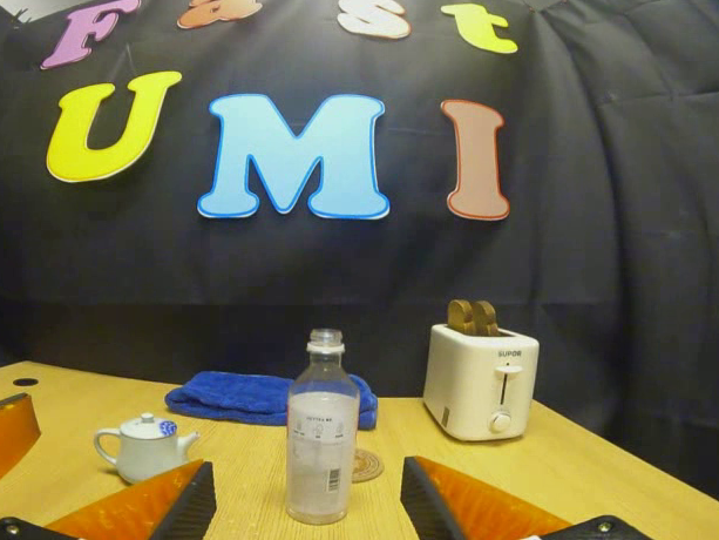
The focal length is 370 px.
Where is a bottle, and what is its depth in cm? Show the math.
Position in the image: (323, 430)
Endpoints: (287, 422), (357, 431)
Size in pixels = √((357 - 287)² + (431 - 422)²) = 71 px
Real size ≈ 5.4 cm
Distance from the camera = focal length × real size / size in pixels = 370 × 5.4 / 71 = 28.1 cm
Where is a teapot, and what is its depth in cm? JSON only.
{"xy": [146, 447], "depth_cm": 30.8}
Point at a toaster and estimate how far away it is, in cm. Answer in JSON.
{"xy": [481, 382], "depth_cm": 42.7}
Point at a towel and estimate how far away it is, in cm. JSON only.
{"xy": [245, 397], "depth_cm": 55.0}
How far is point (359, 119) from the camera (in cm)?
65.0
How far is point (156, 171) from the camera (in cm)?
64.6
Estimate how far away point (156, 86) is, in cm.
62.6
